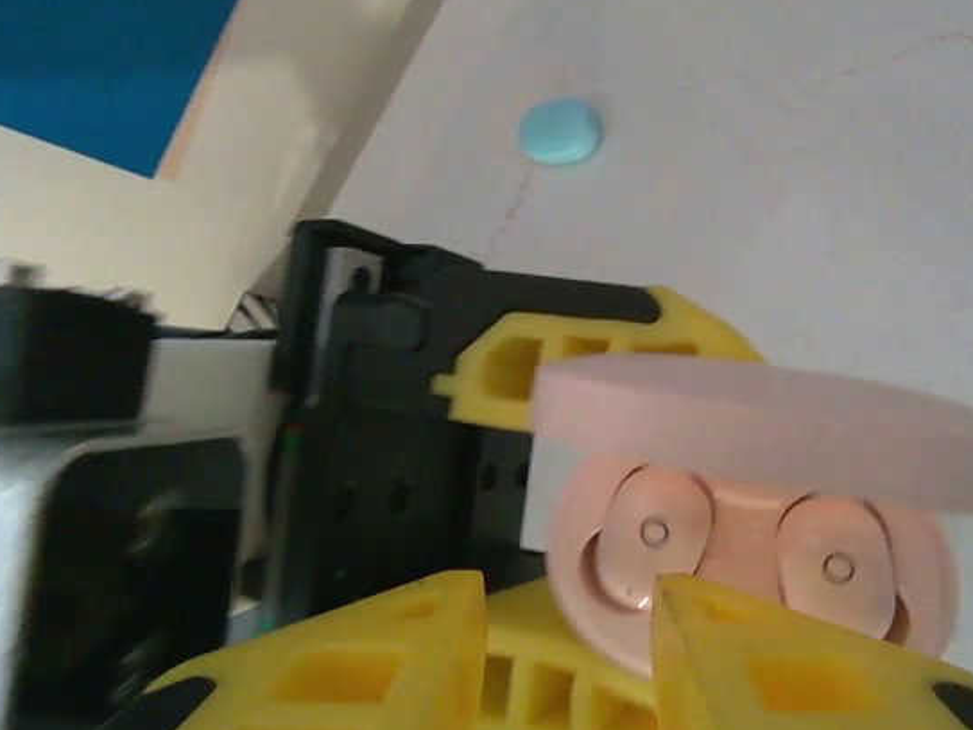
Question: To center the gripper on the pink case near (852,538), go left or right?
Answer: Right

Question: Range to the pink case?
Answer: 94 mm

